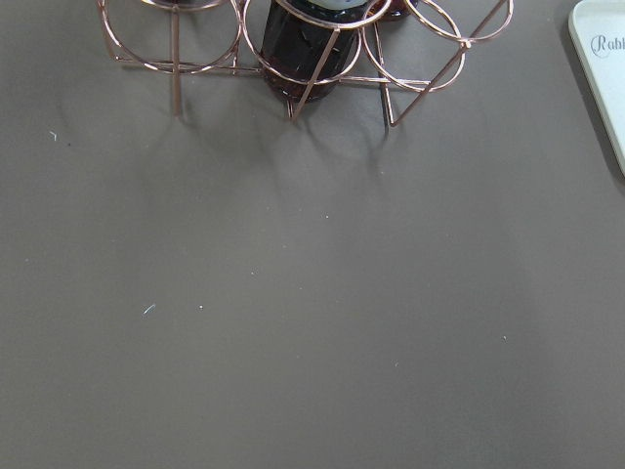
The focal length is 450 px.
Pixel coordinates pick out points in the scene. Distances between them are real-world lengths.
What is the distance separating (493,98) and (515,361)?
24.2cm

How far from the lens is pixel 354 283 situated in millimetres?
350

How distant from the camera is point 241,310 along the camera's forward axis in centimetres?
32.2

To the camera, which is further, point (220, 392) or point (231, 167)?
point (231, 167)

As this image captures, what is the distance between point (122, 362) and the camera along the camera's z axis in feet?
0.961

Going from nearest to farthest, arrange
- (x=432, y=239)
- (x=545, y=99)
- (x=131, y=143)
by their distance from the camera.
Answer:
(x=131, y=143)
(x=432, y=239)
(x=545, y=99)

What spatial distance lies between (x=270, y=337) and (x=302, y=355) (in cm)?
2.6

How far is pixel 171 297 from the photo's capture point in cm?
31.1

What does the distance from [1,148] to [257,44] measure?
8.06 inches

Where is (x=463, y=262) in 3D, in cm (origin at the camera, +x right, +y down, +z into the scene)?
(12.6, 2.1, 38.1)

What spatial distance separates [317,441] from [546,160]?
32.9 centimetres

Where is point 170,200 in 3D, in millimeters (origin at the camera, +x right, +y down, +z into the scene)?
(-102, -26, 326)

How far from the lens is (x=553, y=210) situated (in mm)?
421

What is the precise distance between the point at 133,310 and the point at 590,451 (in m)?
0.378

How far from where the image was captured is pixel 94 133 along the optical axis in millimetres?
322

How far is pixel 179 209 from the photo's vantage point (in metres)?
0.326

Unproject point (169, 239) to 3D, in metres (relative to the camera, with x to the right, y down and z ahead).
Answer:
(-0.101, 0.002, 0.319)

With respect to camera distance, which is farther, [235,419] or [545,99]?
[545,99]

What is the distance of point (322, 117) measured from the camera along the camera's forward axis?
1.236 feet

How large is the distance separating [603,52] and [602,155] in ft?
0.415

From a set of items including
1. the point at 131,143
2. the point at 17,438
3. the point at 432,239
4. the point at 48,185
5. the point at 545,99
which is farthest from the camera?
the point at 545,99

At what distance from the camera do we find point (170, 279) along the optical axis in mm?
313

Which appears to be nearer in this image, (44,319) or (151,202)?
(44,319)
